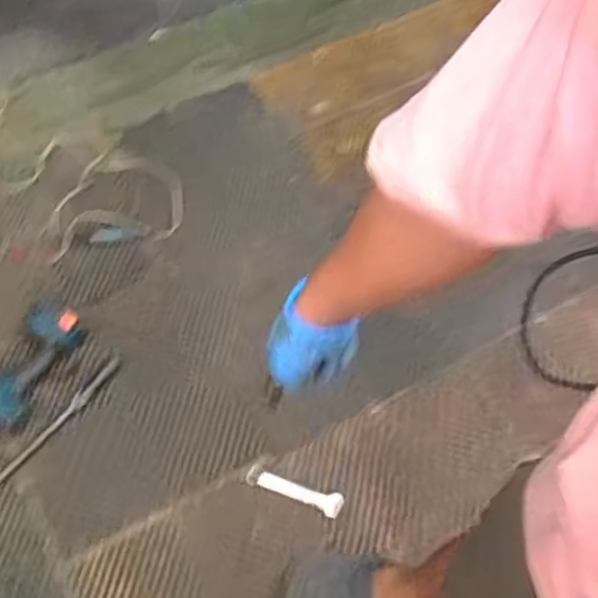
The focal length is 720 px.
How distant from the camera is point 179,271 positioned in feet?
4.760

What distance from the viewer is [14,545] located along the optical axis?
3.883ft

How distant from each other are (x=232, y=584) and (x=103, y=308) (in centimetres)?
53.4

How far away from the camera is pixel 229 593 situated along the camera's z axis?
1208 mm

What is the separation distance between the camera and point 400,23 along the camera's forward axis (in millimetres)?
1858

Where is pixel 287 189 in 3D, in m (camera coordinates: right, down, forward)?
(-0.029, -0.242, 1.578)

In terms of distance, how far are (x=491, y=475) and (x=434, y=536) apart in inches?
5.99

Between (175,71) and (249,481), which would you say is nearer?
(249,481)

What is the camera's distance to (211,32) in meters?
1.792

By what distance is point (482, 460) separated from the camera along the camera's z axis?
137.8 centimetres

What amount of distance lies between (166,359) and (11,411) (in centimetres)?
30.9

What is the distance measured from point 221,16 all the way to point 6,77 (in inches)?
23.07

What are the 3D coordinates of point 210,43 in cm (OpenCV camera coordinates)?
(-22.7, -65.8, 177.5)

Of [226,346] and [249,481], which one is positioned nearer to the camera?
[249,481]

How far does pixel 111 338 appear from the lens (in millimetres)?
1361

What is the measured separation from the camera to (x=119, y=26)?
1.762m

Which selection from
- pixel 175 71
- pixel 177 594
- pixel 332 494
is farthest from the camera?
pixel 175 71

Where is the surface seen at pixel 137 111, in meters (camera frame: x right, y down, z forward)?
(-0.387, -0.452, 1.653)

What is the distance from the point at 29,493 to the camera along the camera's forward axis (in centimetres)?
121.3

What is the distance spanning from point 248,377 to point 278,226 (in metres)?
0.324

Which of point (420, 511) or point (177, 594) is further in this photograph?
point (420, 511)

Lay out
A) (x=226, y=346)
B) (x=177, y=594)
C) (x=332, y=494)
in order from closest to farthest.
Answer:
(x=177, y=594), (x=332, y=494), (x=226, y=346)

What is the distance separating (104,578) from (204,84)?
3.650 feet
